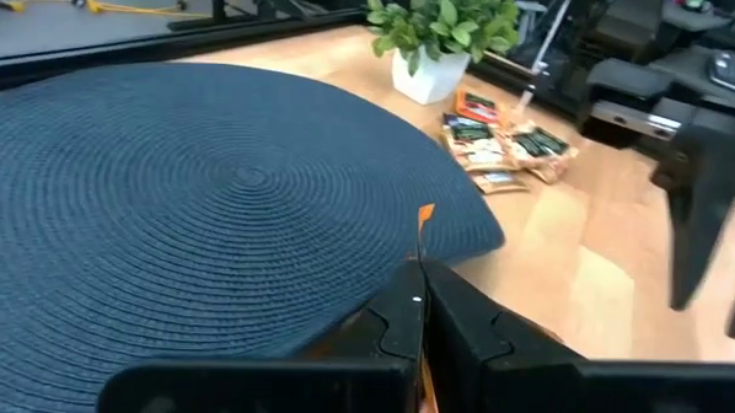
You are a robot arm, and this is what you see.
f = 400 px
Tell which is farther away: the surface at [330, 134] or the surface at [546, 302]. surface at [330, 134]
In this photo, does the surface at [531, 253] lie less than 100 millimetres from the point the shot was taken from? No.
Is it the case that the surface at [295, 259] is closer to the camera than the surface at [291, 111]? Yes.
